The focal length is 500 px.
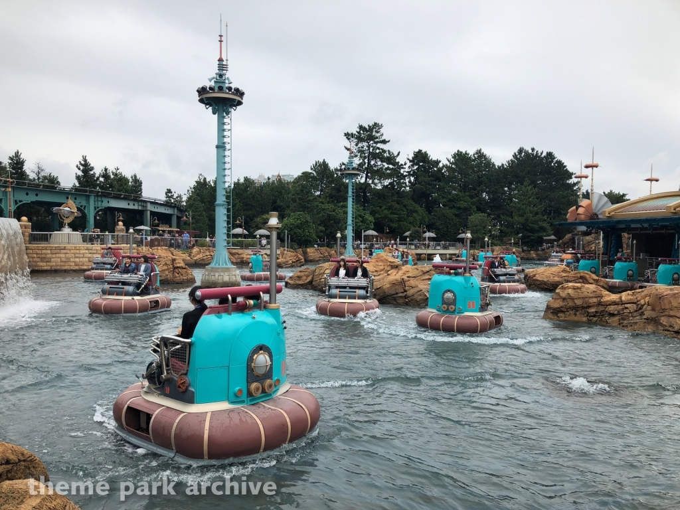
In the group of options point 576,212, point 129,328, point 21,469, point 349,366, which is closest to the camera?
point 21,469

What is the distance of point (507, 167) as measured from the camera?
79750 millimetres

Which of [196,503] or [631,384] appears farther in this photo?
[631,384]

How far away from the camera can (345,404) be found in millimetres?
9828

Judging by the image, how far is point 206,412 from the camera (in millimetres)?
6934

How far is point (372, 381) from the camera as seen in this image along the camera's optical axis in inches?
446

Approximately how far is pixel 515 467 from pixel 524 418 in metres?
2.01

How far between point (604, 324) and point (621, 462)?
40.9 feet

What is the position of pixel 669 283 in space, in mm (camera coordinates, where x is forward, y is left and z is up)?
(23281, -15358, -1315)

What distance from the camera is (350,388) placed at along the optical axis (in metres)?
10.9

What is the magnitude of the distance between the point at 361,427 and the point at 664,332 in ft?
43.0

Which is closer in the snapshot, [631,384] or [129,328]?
[631,384]

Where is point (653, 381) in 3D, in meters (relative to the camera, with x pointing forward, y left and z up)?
(11.53, -7.24, -2.92)

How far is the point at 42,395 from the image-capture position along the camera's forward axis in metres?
10.1

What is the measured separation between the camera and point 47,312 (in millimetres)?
19609

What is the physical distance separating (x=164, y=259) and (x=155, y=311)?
13979mm

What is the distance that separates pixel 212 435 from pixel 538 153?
3186 inches

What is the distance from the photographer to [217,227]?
29344 millimetres

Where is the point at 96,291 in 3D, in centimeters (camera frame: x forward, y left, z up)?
(2642, 1287, -195)

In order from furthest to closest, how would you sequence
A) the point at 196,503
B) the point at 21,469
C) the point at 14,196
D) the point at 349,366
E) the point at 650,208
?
the point at 14,196 > the point at 650,208 > the point at 349,366 > the point at 196,503 > the point at 21,469

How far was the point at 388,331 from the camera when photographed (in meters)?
16.9

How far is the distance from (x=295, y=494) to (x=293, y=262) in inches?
1710

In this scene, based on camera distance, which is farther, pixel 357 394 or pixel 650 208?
pixel 650 208
